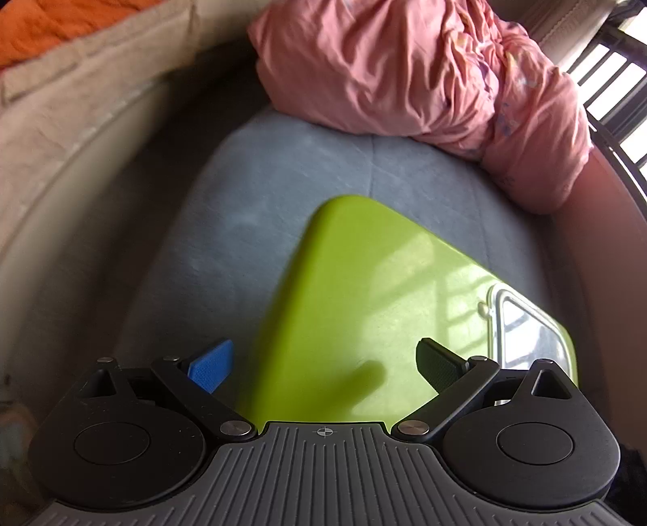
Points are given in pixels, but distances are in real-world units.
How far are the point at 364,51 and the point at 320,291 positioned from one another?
0.431m

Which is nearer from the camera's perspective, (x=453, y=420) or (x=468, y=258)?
(x=453, y=420)

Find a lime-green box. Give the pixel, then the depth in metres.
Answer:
[364,307], 0.181 metres

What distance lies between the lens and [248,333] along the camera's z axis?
28.3 centimetres

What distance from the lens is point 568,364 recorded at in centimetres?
26.5

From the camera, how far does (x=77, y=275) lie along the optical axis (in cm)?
50.2

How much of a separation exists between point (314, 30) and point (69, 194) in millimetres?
530

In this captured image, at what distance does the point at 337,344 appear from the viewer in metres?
0.163

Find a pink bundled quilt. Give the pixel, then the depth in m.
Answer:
[425,68], 0.390 m

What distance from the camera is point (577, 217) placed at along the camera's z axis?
0.636 meters

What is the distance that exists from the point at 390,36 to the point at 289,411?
529mm

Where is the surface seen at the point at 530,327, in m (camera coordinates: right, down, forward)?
(0.211, 0.060, 0.257)

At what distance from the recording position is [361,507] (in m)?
0.040

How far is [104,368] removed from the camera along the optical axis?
76 millimetres

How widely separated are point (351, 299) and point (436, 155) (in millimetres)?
623

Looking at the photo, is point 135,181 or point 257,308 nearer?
point 257,308

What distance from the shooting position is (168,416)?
0.061 metres

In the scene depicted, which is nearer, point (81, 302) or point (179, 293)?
point (179, 293)

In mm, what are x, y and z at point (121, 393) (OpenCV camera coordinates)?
(-57, 35, 66)
